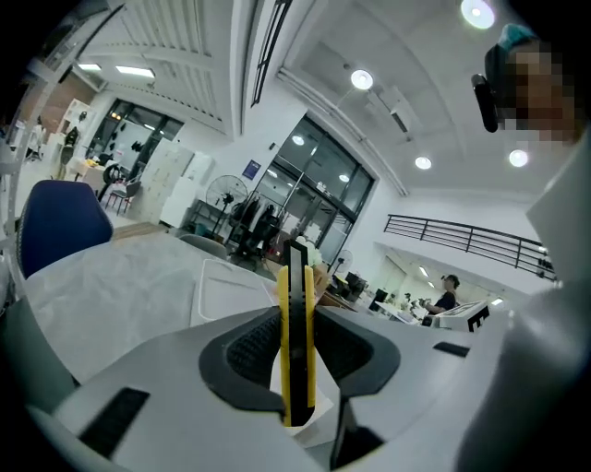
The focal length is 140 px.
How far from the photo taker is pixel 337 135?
3686 millimetres

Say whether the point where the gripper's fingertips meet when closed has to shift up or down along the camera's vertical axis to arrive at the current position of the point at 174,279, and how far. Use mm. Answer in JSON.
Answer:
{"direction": "down", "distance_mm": 80}

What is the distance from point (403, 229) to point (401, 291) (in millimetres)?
2769

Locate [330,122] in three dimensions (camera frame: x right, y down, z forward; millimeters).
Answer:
(1080, -3469, 3424)

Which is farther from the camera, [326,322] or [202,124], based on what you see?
[202,124]

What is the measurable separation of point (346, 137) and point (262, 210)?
3.486 m

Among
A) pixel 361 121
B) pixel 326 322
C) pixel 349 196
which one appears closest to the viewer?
pixel 326 322

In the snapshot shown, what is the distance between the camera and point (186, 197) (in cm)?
231.9

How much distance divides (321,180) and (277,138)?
5.861 ft

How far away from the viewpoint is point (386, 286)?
522.5 centimetres

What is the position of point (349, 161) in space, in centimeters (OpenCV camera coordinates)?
(193.9, -264.5, 435.4)

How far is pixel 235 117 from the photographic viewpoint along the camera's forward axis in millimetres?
2021

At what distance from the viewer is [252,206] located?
3.191 meters

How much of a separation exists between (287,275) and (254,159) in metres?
3.700

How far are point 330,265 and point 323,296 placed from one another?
444.9 cm

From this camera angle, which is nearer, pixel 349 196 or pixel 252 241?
pixel 252 241

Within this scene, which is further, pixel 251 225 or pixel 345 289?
pixel 345 289

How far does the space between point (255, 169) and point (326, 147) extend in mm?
2477

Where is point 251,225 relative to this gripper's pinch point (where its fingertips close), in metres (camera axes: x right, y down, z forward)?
(-0.957, -0.309, 2.907)

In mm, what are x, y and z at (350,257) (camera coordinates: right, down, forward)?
(1819, 678, 4300)

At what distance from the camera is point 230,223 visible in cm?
305.3

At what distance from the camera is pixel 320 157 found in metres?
3.971

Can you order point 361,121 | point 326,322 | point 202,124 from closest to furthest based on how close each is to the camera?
1. point 326,322
2. point 202,124
3. point 361,121

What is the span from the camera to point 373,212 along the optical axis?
4493 mm

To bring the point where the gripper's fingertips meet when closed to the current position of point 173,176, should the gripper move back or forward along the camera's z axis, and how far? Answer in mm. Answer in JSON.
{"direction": "forward", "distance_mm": 2067}

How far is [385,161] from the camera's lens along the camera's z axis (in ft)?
12.357

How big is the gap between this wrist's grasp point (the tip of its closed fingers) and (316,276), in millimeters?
3933
